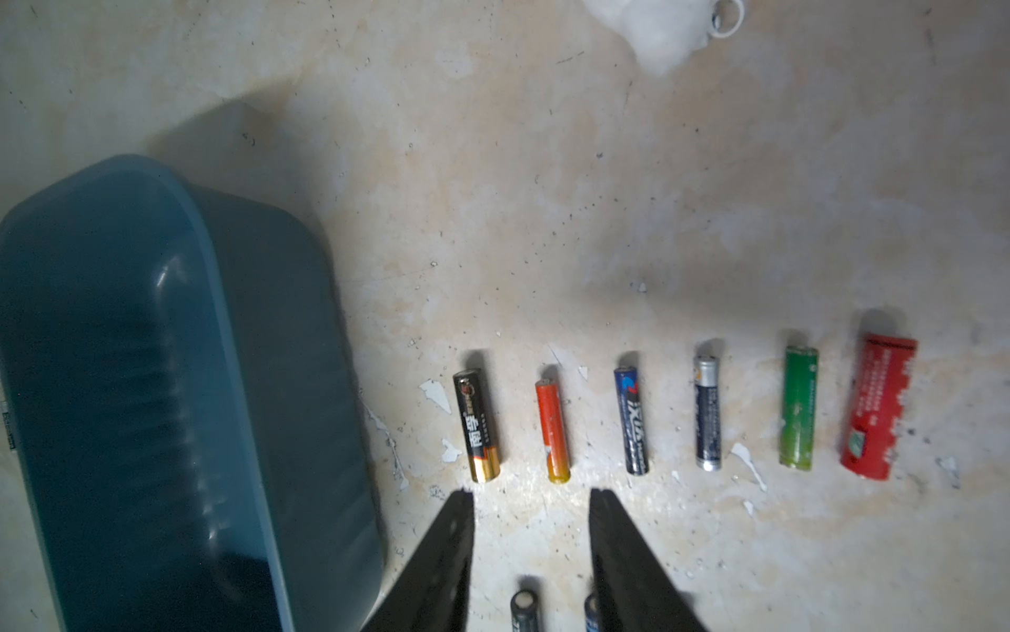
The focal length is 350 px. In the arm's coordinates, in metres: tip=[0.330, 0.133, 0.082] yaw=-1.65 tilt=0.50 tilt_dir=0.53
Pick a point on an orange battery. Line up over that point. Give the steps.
Orange battery: at (552, 428)
Spot straight below the gripper: (573, 418)
Error right in the picture ≈ -0.008 m
Error up in the picture ≈ -0.003 m
Picture right, in the arm's axes = (cos(yaw), sin(yaw)) = (cos(-1.65), sin(-1.65)) = (-0.079, -0.997)
Picture up, in the arm's axes = (-sin(yaw), cos(yaw)) = (0.997, -0.079)
Move = error right * picture right + error up * picture up = -0.008 * (-0.079, -0.997) + (-0.003) * (0.997, -0.079) = (-0.002, 0.008) m
Target = tip + move = (0.330, 0.133) + (-0.002, 0.008) = (0.328, 0.141) m
Distance to move = sqrt((-0.002)^2 + 0.008^2) = 0.008 m
Already lined up (within 0.02 m)? 0.008 < 0.02, so yes
